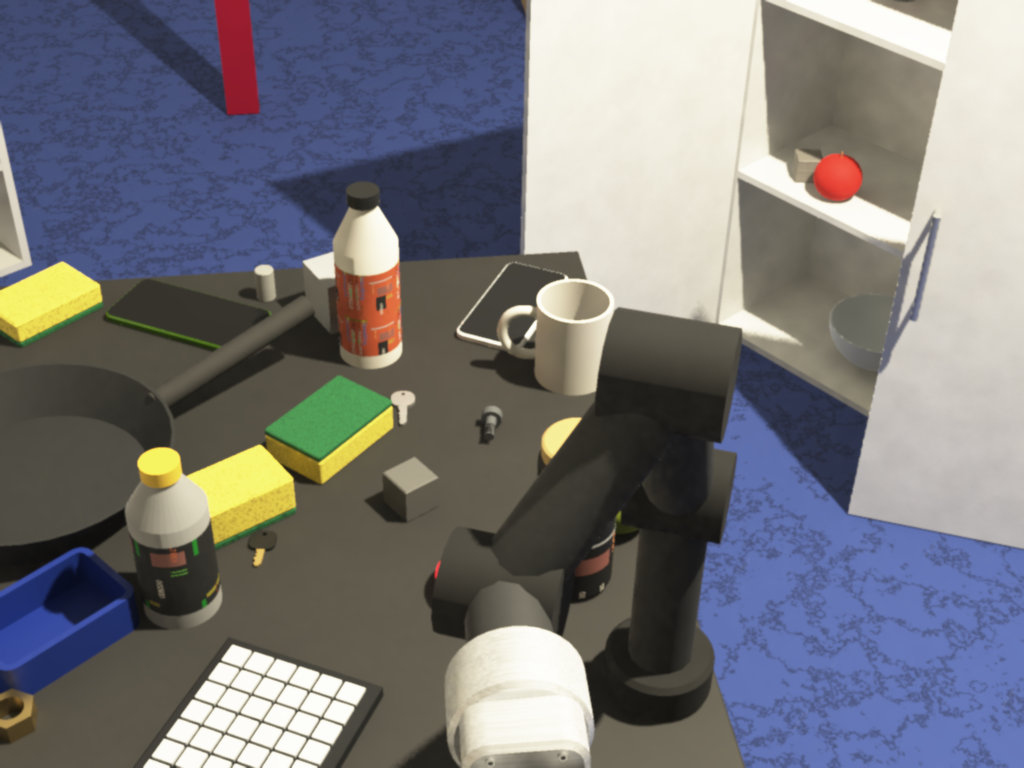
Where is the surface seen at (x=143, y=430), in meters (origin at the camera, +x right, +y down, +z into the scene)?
(-0.329, 0.042, 1.293)

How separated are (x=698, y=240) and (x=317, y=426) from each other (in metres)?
1.28

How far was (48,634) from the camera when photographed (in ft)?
3.66

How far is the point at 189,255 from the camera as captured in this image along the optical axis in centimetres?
273.3

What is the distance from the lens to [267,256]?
273.4cm

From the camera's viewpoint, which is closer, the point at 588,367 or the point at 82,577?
the point at 82,577

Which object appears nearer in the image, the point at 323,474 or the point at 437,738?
the point at 437,738

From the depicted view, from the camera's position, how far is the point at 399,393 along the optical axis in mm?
1360

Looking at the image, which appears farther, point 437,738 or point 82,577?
point 82,577

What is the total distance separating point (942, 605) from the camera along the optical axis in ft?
6.71

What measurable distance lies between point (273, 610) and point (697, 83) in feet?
4.44

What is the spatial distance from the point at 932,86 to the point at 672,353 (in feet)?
5.74

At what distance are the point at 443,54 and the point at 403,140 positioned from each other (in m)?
0.44

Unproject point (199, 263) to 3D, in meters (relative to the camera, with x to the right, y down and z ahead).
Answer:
(-0.586, -0.226, 2.711)

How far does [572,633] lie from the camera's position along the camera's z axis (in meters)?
1.13

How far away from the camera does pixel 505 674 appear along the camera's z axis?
704 millimetres

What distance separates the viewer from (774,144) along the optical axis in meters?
2.41
